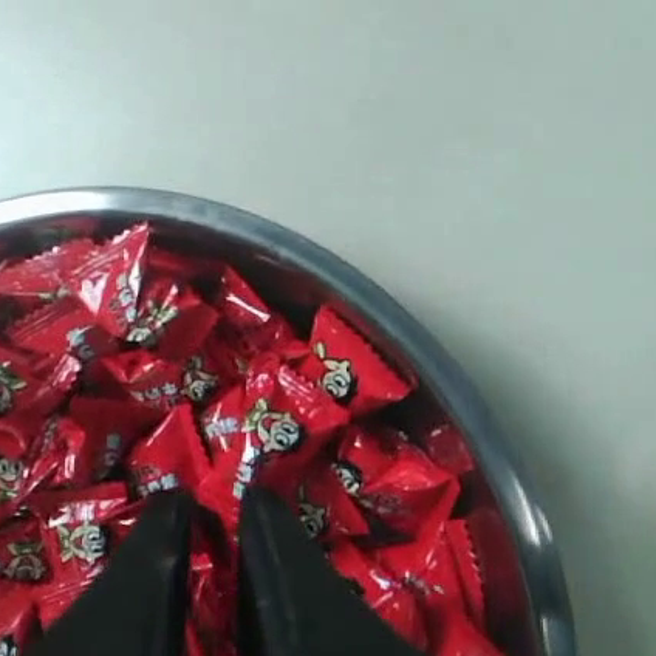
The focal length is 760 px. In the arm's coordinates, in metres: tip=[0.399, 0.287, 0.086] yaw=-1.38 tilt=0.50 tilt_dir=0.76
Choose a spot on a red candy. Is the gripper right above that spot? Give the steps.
Red candy: pixel (214, 596)
Going straight down, the gripper lands at: (292, 482)
Error right in the picture ≈ -0.023 m
Error up in the picture ≈ -0.032 m
Picture right, in the arm's axes = (cos(yaw), sin(yaw)) = (cos(-1.38), sin(-1.38)) = (0.190, -0.982)
Picture up, in the arm's axes = (-sin(yaw), cos(yaw)) = (0.982, 0.190)
Move = error right × picture right + error up × picture up = -0.023 × (0.190, -0.982) + (-0.032) × (0.982, 0.190) = (-0.036, 0.017) m
Target = tip + move = (0.399, 0.287) + (-0.036, 0.017) = (0.363, 0.304) m
Distance to move = √((-0.036)² + 0.017²) = 0.040 m
Lined up (within 0.02 m)? 0.040 ≥ 0.02, so no
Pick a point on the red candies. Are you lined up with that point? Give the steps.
Red candies: pixel (37, 386)
Going straight down, the gripper lands at: (292, 482)
Error right in the picture ≈ -0.069 m
Error up in the picture ≈ 0.023 m
Picture right, in the arm's axes = (cos(yaw), sin(yaw)) = (cos(-1.38), sin(-1.38)) = (0.190, -0.982)
Picture up, in the arm's axes = (-sin(yaw), cos(yaw)) = (0.982, 0.190)
Move = error right × picture right + error up × picture up = -0.069 × (0.190, -0.982) + 0.023 × (0.982, 0.190) = (0.009, 0.072) m
Target = tip + move = (0.399, 0.287) + (0.009, 0.072) = (0.408, 0.359) m
Distance to move = √(0.009² + 0.072²) = 0.073 m
Lined up (within 0.02 m)? 0.073 ≥ 0.02, so no
